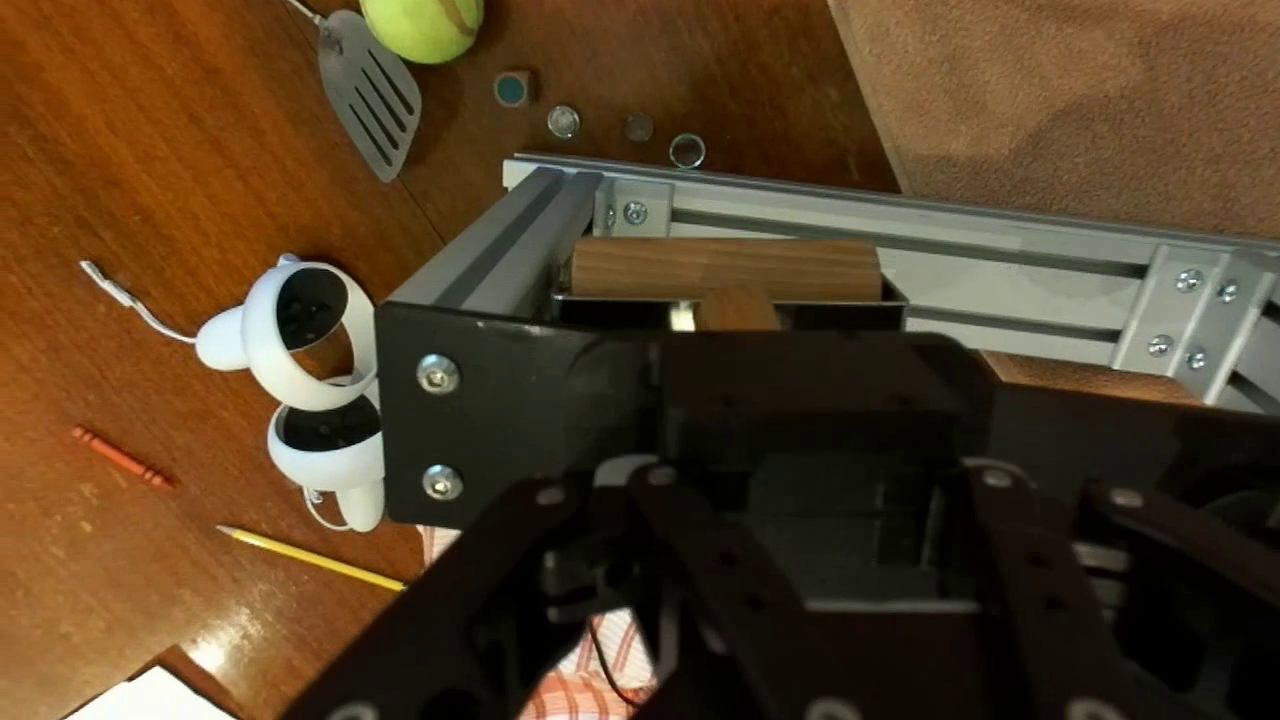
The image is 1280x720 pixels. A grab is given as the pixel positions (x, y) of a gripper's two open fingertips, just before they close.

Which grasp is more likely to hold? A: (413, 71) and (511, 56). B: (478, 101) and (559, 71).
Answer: B

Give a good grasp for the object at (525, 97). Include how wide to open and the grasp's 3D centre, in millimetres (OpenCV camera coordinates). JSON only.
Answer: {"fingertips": [[483, 85], [552, 86]], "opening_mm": 41, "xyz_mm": [-76, -164, 435]}

